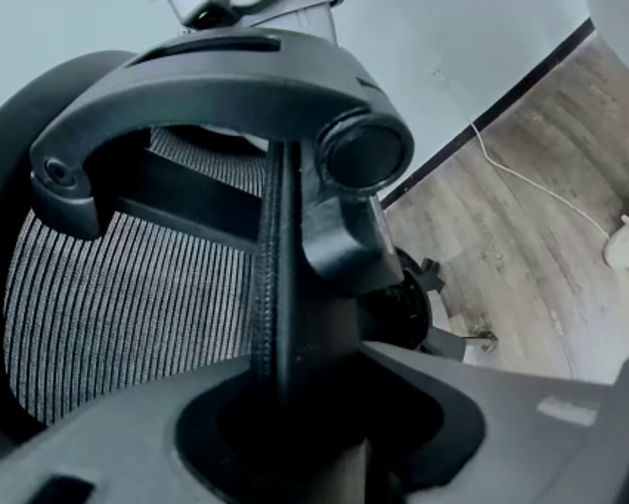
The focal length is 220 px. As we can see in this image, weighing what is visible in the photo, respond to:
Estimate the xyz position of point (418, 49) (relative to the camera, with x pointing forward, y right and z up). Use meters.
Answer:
(0.577, 0.375, 0.718)

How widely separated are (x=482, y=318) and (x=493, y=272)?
19.4 cm

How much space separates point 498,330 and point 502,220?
17.58 inches

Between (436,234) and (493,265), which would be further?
(436,234)

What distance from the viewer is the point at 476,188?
88.1cm

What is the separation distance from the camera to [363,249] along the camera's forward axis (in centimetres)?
7.5

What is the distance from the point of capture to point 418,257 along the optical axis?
3.607 feet

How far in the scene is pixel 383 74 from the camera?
0.668 m

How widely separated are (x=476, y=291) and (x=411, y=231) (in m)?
0.471

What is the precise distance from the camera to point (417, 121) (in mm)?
845

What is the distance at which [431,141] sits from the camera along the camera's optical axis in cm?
93.3

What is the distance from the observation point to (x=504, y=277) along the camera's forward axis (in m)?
0.734

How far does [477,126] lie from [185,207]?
1.260 m

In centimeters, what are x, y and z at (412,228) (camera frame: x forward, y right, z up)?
(116.0, 53.9, 12.7)

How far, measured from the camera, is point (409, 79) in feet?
2.225

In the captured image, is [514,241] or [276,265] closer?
[276,265]

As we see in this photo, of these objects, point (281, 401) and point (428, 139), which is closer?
point (281, 401)
